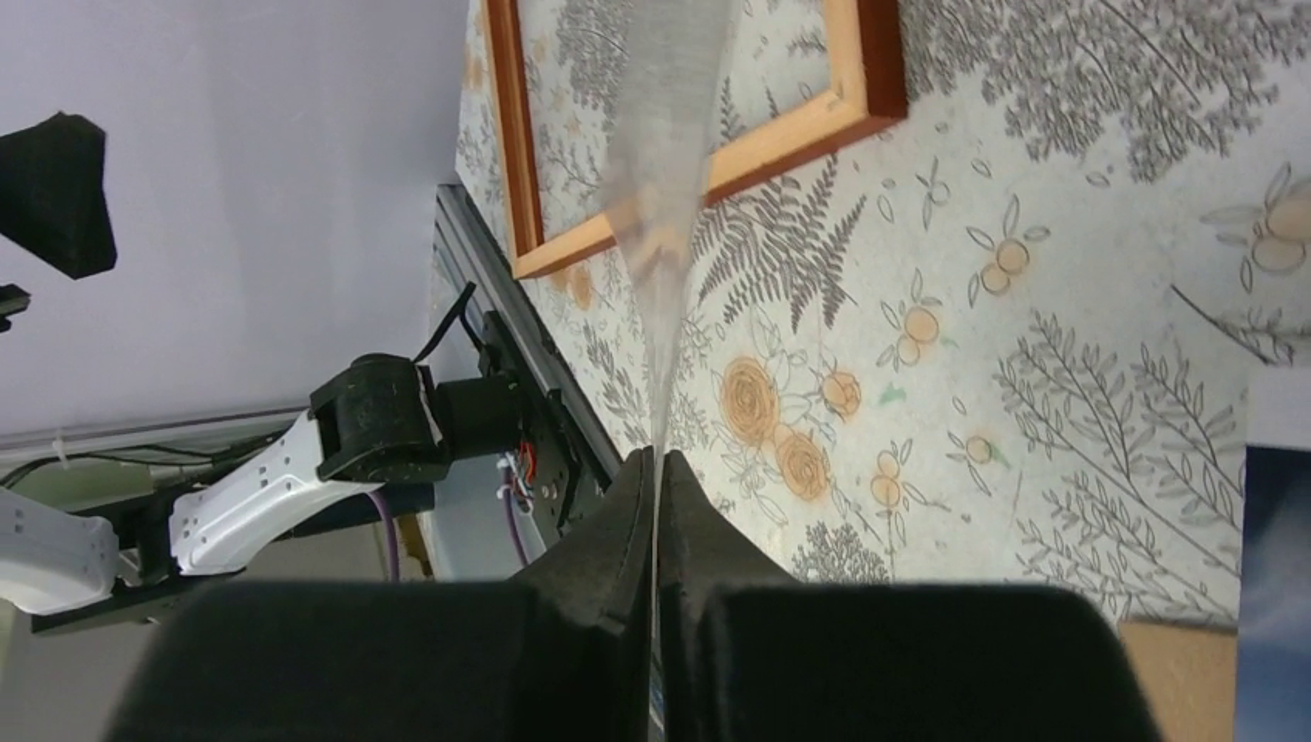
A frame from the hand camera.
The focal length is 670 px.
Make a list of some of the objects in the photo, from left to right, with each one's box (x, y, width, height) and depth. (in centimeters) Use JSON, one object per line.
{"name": "wooden frame", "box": [484, 0, 423, 278], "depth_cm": 20.2}
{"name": "brown cardboard piece", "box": [1119, 621, 118, 121], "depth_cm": 16.1}

